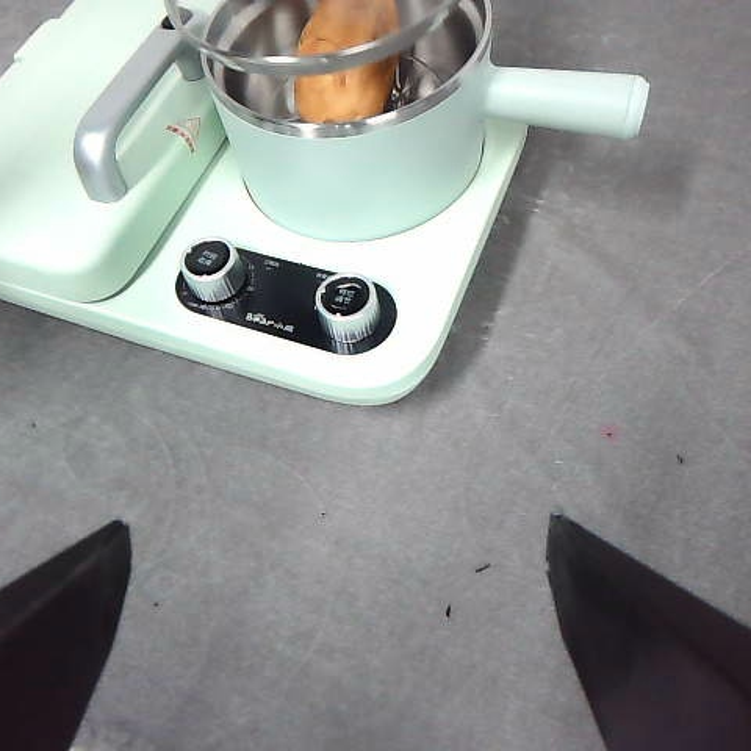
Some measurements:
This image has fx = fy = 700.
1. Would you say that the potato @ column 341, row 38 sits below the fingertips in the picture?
no
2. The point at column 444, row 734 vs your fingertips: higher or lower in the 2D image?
lower
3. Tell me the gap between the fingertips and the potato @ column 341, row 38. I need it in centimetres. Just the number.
33.3
